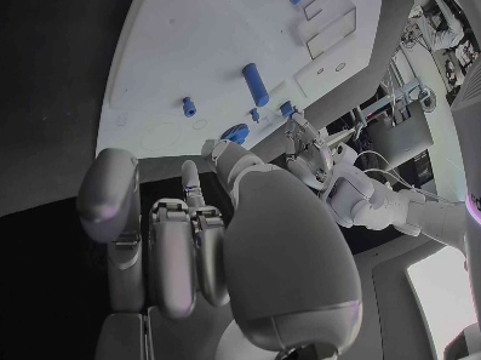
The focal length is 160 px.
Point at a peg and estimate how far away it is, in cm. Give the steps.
Position in the image: (256, 84)
Opposite edges: (247, 64), (264, 104)
Apparent span = √((264 - 247)² + (104 - 64)²) = 43 px
Actual span ≈ 4.1 cm
Distance from the camera = focal length × actual span / apparent span = 160 × 4.1 / 43 = 15.3 cm
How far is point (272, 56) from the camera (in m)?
0.17
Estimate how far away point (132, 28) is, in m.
0.07
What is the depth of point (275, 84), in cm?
22.5
